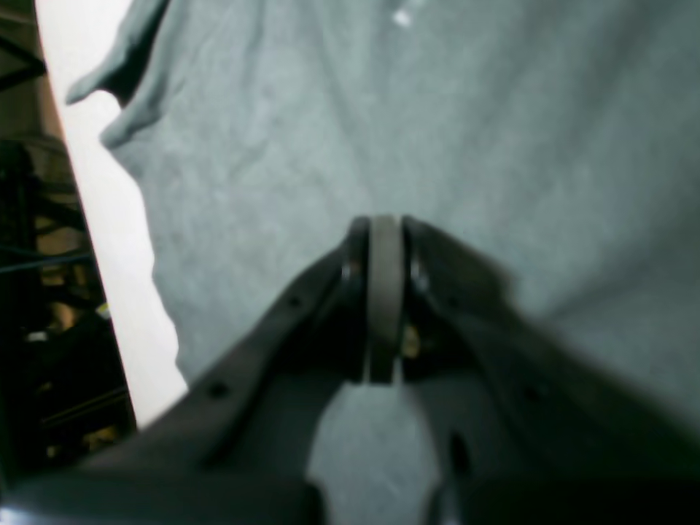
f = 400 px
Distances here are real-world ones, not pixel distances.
The distance from the point at x=356, y=274 to the point at x=255, y=403 is 4.2 cm.
The point at x=235, y=443 lies at roughly 5.7 cm from the camera.
Going straight from the point at x=235, y=443 to the point at x=261, y=380 covers 1.1 cm.
Of the two, the point at x=675, y=296 and the point at x=255, y=403, the farther is the point at x=675, y=296.
